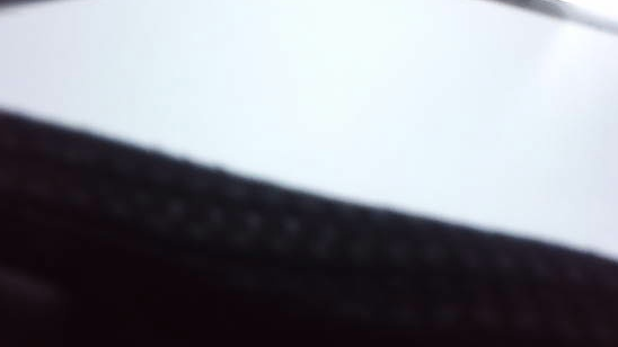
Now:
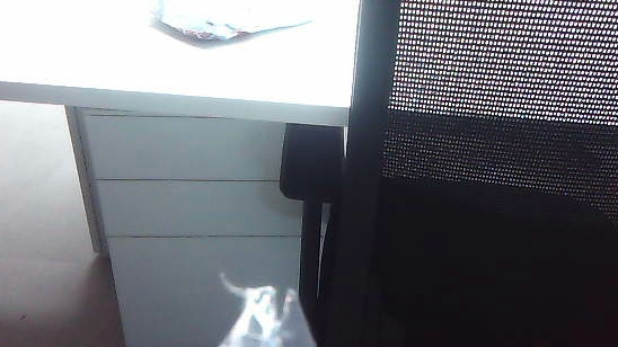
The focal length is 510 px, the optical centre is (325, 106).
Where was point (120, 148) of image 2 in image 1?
out of view
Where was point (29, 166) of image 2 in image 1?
out of view
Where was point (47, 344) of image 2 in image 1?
out of view
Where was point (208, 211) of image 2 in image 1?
out of view
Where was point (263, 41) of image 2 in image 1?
out of view
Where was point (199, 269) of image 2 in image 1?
out of view
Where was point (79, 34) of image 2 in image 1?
out of view
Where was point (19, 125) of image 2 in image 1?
out of view
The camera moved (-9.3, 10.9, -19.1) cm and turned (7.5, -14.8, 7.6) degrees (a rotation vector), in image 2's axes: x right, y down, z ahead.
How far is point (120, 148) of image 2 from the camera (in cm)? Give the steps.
Match in image 1: out of view, so can't triangulate
Depth ≈ 90.5 cm
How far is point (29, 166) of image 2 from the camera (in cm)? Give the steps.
Match in image 1: out of view, so can't triangulate
Depth ≈ 186.6 cm
